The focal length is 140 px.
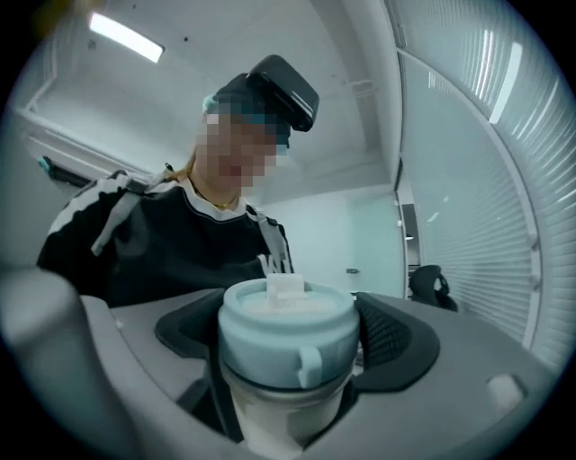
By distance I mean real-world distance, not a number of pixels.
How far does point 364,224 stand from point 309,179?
1.474m

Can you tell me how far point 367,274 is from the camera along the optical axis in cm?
190.2

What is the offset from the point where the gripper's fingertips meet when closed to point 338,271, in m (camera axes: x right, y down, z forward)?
(0.786, 0.662, 2.046)

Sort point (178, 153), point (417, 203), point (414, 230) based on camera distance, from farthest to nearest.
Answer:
point (178, 153) → point (414, 230) → point (417, 203)

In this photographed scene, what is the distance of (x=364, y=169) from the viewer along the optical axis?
2187mm

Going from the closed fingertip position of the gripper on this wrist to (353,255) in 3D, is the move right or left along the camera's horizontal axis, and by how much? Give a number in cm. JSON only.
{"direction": "right", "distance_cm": 99.4}

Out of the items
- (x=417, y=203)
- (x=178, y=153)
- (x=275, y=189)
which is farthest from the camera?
(x=275, y=189)

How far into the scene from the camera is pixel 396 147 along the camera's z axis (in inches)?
49.02

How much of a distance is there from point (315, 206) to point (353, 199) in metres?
0.719

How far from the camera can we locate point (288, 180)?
3.090m

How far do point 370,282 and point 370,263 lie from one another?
294 millimetres

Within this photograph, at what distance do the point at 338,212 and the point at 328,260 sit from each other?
0.858 meters

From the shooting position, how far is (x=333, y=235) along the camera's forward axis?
231.3 cm

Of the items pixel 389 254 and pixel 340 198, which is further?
pixel 340 198

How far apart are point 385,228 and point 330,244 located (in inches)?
36.74

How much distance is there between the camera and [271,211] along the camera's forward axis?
3216 millimetres

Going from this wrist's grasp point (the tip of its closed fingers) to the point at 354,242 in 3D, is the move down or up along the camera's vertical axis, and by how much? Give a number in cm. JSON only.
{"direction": "down", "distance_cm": 16.2}

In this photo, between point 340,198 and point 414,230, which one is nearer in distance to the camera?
point 414,230

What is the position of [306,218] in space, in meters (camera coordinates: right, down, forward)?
(0.284, -0.200, 2.664)

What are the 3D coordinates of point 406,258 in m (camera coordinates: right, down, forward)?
(1.645, 0.424, 1.608)

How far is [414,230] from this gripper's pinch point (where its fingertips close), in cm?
233.8

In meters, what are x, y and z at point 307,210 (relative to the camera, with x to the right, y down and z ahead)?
(0.305, -0.364, 2.687)

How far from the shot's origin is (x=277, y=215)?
308.4cm

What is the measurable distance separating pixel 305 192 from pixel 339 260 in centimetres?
151.7

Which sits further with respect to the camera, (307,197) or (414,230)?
(307,197)

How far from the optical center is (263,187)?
351.3 cm

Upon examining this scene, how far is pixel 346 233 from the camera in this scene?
7.192ft
